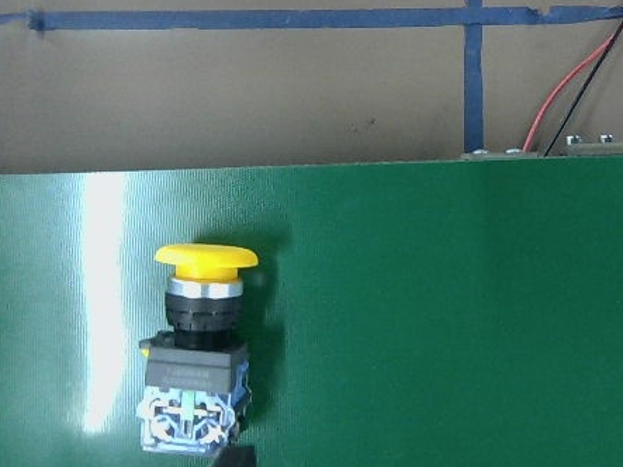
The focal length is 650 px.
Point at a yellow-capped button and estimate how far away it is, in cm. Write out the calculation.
Position in the image: (198, 260)
Edge pixels: (155, 260), (256, 265)
Size in the image = √((256 − 155)² + (265 − 260)²) = 101 px
True size ≈ 4.3 cm
Depth = focal length × true size / size in the image = 650 × 4.3 / 101 = 27.7 cm
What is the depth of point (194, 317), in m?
0.264
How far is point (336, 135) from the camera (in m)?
0.353
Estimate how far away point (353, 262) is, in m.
0.283
